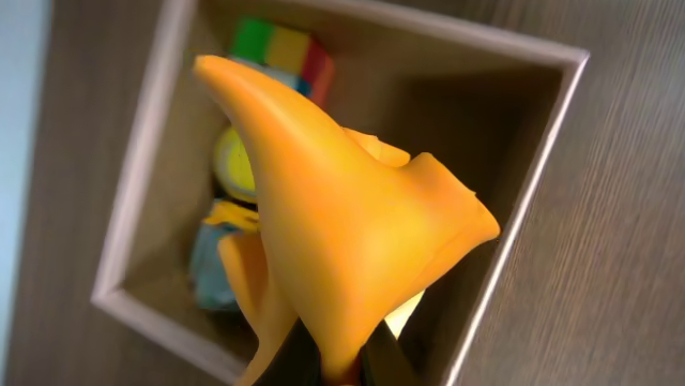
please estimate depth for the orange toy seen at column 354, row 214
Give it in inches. 3.0in.
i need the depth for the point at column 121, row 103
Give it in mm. 311mm.
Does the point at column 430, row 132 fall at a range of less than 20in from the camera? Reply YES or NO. YES.
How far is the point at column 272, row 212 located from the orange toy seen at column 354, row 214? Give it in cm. 1.9cm.
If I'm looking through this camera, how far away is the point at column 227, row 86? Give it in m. 0.079m.
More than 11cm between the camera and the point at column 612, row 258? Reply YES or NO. YES.
